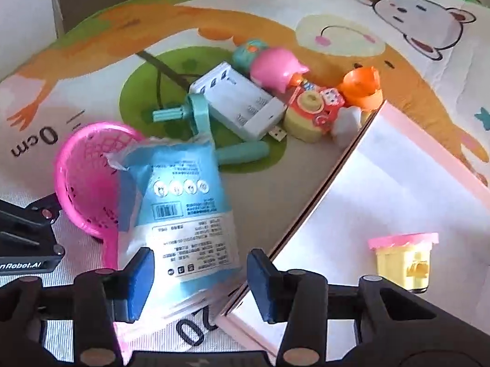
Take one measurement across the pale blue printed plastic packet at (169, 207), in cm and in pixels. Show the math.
Actual span ≈ 10.7 cm
Endpoints: (157, 139), (187, 301)
Span in pixels = √((187 - 157)² + (301 - 139)²) = 165 px
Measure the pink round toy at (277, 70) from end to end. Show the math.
Actual span ≈ 4.6 cm
Endpoints: (256, 56), (298, 84)
Span in pixels = √((298 - 256)² + (84 - 56)²) = 50 px
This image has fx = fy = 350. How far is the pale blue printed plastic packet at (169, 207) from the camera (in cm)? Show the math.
Depth = focal length × actual span / span in pixels = 350 × 10.7 / 165 = 22.7 cm
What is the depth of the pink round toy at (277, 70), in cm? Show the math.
Depth = focal length × actual span / span in pixels = 350 × 4.6 / 50 = 32.2 cm
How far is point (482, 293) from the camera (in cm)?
22.7
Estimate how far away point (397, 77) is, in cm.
35.7
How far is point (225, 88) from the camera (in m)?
0.305
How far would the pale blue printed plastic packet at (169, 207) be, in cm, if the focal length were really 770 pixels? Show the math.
Depth = focal length × actual span / span in pixels = 770 × 10.7 / 165 = 49.9 cm
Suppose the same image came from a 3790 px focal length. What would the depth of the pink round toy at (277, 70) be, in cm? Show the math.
Depth = focal length × actual span / span in pixels = 3790 × 4.6 / 50 = 348.7 cm
